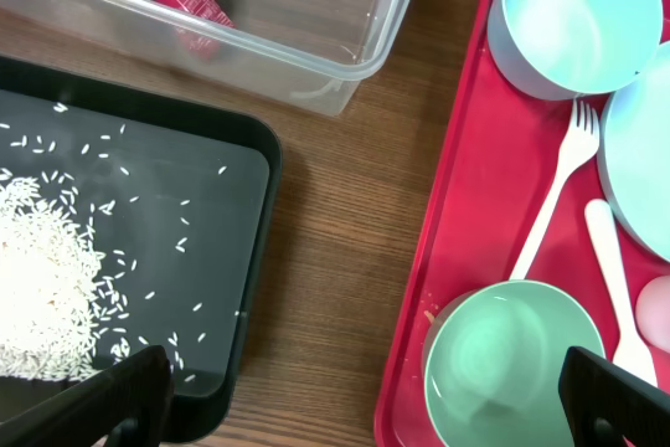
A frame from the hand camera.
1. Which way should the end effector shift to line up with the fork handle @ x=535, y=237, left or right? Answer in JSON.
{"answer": "right"}
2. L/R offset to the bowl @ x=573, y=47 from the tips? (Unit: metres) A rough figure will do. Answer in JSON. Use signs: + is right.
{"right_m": 0.16}
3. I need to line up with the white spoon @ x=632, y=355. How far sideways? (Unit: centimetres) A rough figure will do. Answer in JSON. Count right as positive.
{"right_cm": 20}
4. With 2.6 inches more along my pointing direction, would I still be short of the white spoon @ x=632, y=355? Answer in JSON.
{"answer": true}
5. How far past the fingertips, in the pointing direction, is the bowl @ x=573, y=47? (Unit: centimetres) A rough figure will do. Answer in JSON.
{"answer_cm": 27}
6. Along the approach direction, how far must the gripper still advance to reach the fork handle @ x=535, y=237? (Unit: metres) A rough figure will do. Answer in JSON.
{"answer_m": 0.19}
